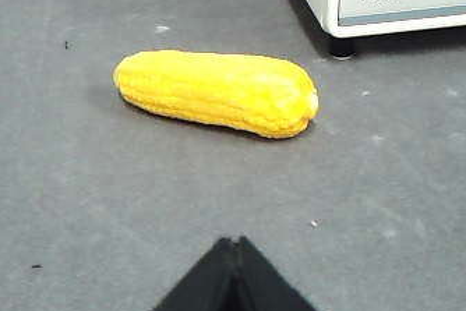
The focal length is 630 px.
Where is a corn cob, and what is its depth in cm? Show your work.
Location: (215, 92)
Edges: (210, 124), (222, 55)
Size in pixels = √((222 − 210)² + (124 − 55)²) = 70 px
Physical size ≈ 4.1 cm
Distance = focal length × physical size ÷ size in pixels = 630 × 4.1 ÷ 70 = 36.9 cm
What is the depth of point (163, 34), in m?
0.50
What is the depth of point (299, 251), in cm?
29.5
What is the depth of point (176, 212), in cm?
32.2
